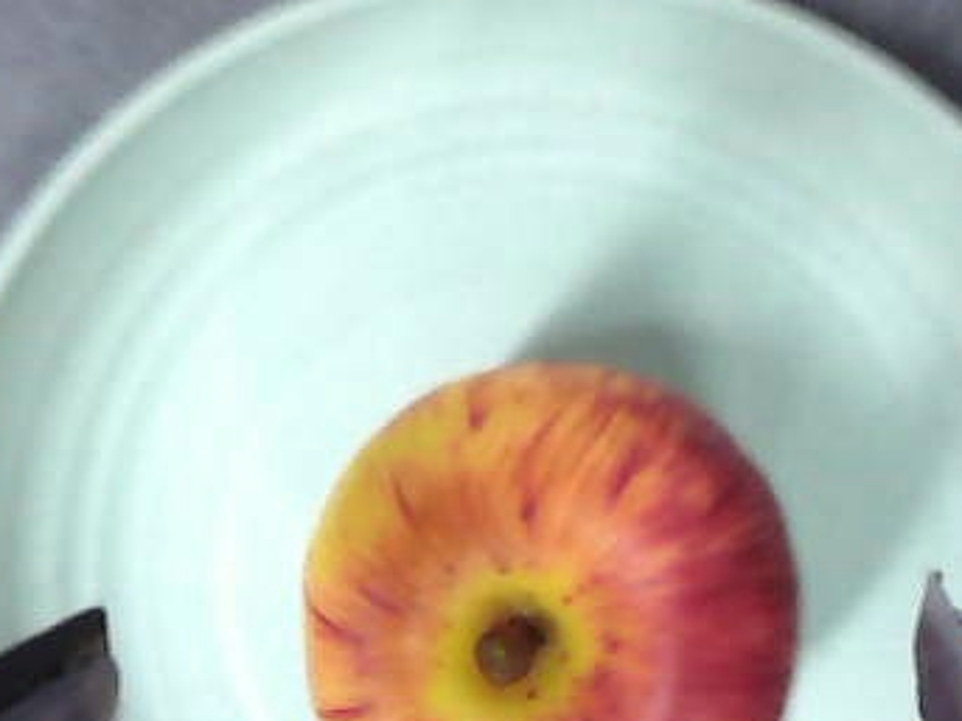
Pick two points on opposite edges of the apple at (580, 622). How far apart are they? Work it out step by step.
Actual size: about 6.4 cm
Opposite edges: (307, 622), (797, 622)
Size in pixels = 797 - 307 = 490 px
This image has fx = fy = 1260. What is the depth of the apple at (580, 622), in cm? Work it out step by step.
Distance from the camera = focal length * actual size / size in pixels = 1260 * 6.4 / 490 = 16.5 cm
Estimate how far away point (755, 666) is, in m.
0.16
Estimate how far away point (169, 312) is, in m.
0.22
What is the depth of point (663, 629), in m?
0.15
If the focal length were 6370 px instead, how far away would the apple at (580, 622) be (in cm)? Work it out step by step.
Distance from the camera = focal length * actual size / size in pixels = 6370 * 6.4 / 490 = 83.2 cm
